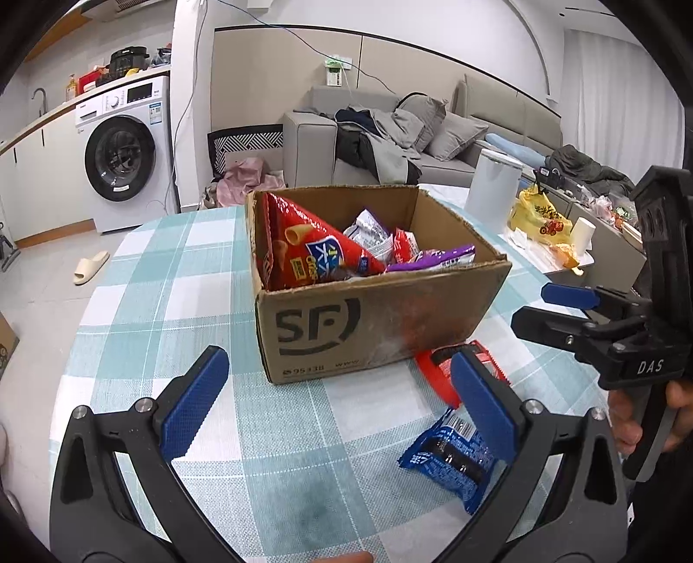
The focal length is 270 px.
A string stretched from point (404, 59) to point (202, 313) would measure 247.4 cm.
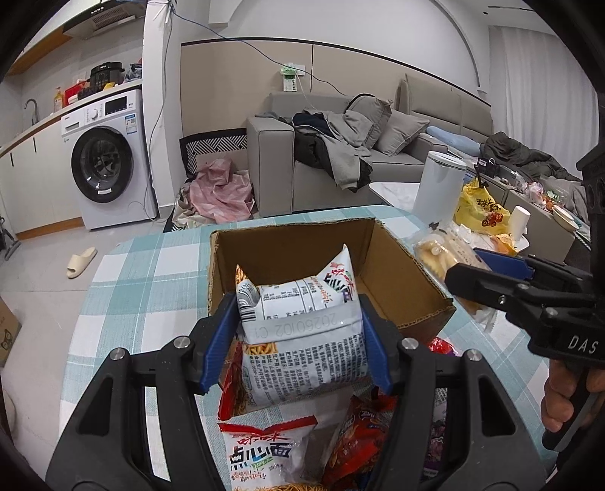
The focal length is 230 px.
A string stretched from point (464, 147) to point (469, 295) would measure 250.7 cm.
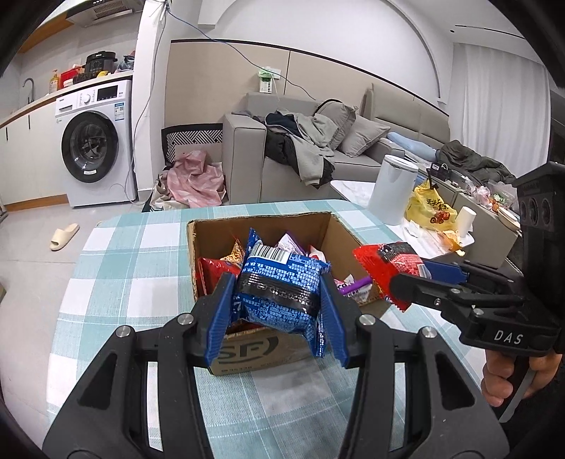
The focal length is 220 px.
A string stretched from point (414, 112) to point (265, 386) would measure 347.4 cm.
